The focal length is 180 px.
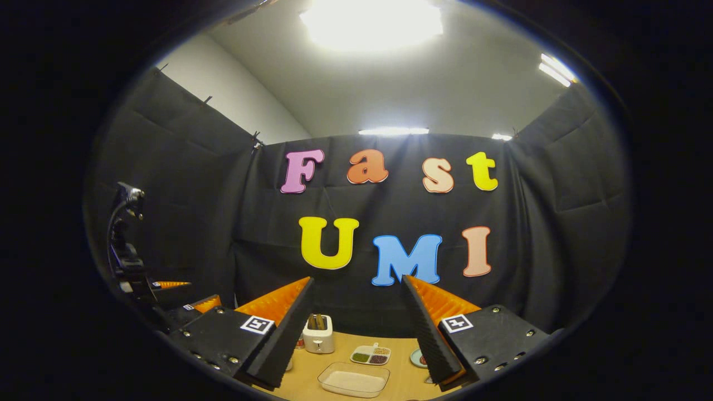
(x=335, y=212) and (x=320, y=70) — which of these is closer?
(x=335, y=212)

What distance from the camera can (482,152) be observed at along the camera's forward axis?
895 millimetres

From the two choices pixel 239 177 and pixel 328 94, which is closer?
pixel 239 177

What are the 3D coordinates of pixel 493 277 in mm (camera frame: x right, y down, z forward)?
(697, 428, 647)

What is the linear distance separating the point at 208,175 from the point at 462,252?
4.813 feet

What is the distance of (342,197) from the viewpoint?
0.925 metres

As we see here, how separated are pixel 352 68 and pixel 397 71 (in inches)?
21.47

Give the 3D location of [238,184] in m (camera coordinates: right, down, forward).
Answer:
(-0.810, -0.152, 1.012)

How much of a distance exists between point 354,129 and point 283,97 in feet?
4.677

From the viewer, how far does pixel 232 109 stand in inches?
56.99

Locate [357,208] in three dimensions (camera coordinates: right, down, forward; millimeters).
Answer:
(-3, 24, 892)

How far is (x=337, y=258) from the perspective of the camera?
2.655 feet

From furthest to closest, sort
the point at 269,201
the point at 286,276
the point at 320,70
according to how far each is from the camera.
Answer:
the point at 320,70 > the point at 269,201 > the point at 286,276

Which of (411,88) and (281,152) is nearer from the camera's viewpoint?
(281,152)

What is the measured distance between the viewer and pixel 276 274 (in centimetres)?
81.0

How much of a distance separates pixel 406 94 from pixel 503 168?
1.870m

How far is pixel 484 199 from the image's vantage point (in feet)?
2.635

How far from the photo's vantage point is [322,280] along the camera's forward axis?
0.790 meters

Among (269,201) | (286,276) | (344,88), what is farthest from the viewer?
(344,88)

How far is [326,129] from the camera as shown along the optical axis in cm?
303.2

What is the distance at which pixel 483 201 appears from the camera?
2.628 feet

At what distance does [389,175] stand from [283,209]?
620 millimetres

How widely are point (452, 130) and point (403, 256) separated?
284.6 centimetres
